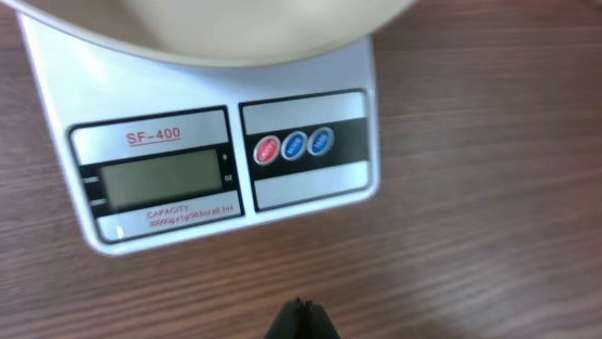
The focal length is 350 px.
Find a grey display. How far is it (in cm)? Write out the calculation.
Pixel: (145, 182)
Edge pixels: (105, 188), (219, 169)
Size in the image = sqrt((219 - 105)^2 + (188 - 169)^2) = 116 px
True size: about 5.1 cm
Distance = focal length * true size / size in the image = 350 * 5.1 / 116 = 15.4 cm
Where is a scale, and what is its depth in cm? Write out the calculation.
Pixel: (204, 152)
Edge pixels: (51, 135), (376, 121)
Size in the image = sqrt((376 - 51)^2 + (135 - 121)^2) = 325 px
True size: about 15.2 cm
Distance = focal length * true size / size in the image = 350 * 15.2 / 325 = 16.4 cm
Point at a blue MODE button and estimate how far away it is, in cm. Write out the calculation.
Pixel: (320, 145)
Edge pixels: (320, 128), (320, 155)
Size in the image = 155 - 128 = 27 px
True size: about 1.4 cm
Distance = focal length * true size / size in the image = 350 * 1.4 / 27 = 18.1 cm
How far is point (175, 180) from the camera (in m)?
0.164
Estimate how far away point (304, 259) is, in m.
0.209
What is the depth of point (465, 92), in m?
0.228
